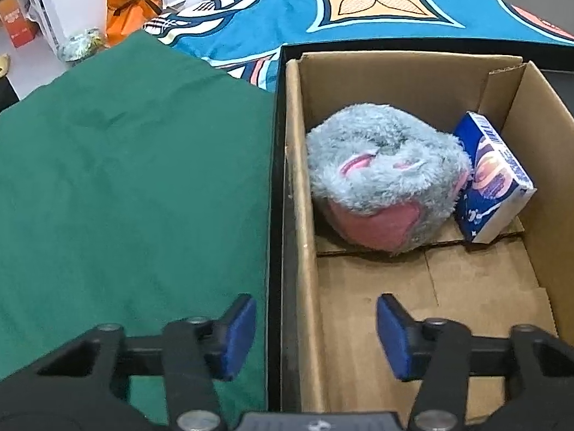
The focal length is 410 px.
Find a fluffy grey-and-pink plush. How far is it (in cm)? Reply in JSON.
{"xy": [386, 180], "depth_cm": 20.6}
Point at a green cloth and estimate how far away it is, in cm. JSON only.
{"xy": [78, 196], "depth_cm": 31.3}
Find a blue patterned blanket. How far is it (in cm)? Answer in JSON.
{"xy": [367, 0], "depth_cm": 49.6}
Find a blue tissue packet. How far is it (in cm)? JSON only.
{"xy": [493, 180], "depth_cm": 22.8}
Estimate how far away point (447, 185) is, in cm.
21.5
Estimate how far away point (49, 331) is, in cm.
23.8
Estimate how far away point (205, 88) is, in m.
0.392
